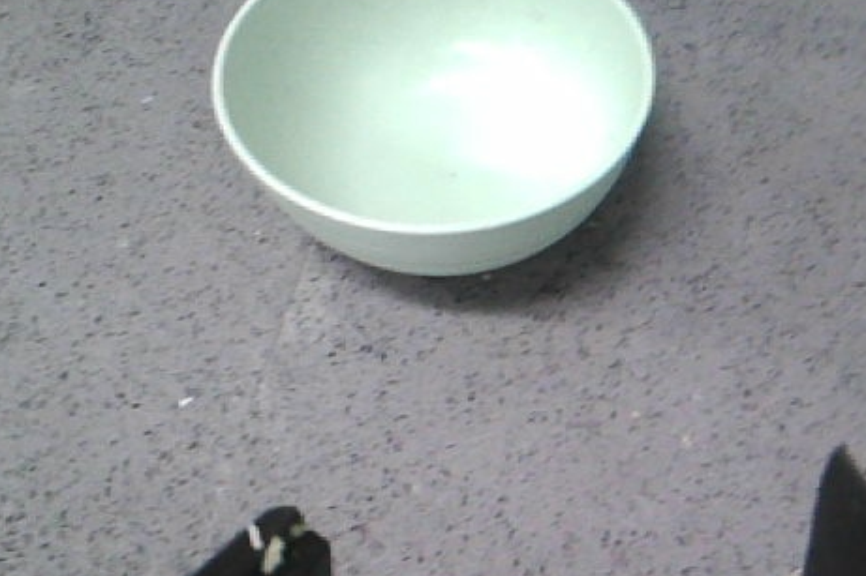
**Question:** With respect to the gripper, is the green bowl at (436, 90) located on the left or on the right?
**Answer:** Left, I think.

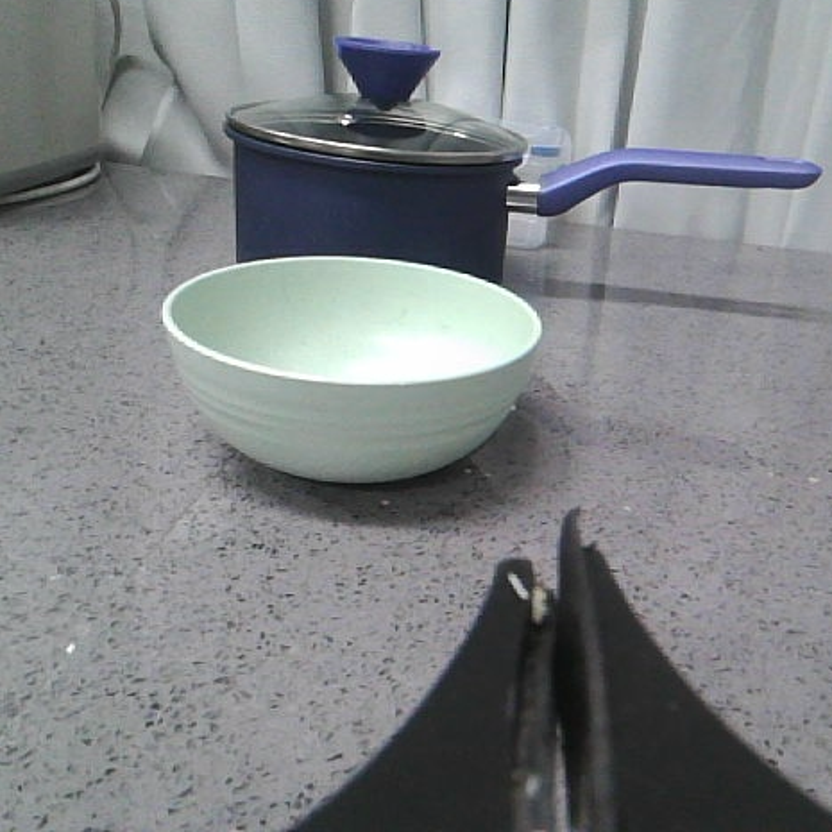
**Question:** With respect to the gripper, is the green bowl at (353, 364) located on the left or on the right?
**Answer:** Left, I think.

